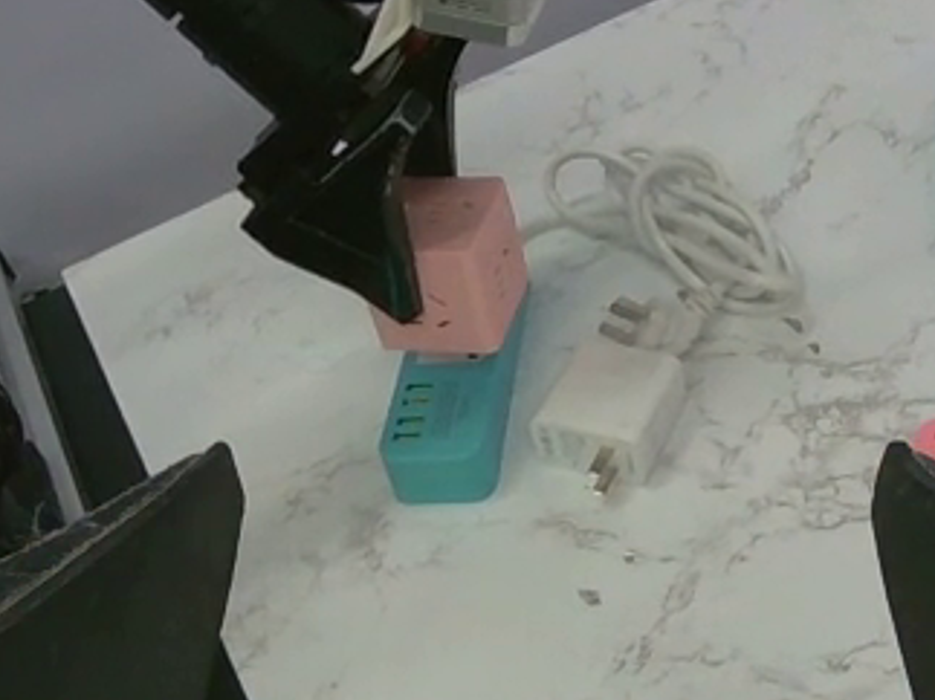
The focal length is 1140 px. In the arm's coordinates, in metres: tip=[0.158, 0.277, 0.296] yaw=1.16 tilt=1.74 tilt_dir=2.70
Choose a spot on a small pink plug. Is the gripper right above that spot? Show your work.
Small pink plug: pixel (461, 218)
Going straight down, the gripper lands: below the image
Gap right in the image ≈ -0.072 m
Gap up in the image ≈ 0.316 m
Image right, in the arm's axes = (cos(yaw), sin(yaw)) = (cos(1.16), sin(1.16)) = (0.399, 0.917)
Image up, in the arm's axes = (-sin(yaw), cos(yaw)) = (-0.917, 0.399)
Move = gap right × image right + gap up × image up = -0.072 × (0.399, 0.917) + 0.316 × (-0.917, 0.399) = (-0.319, 0.060) m
New position = tip + move = (0.158, 0.277) + (-0.319, 0.060) = (-0.161, 0.337) m
Length of the move = √((-0.319)² + 0.060²) = 0.325 m
Lined up (within 0.02 m)? 0.325 ≥ 0.02, so no
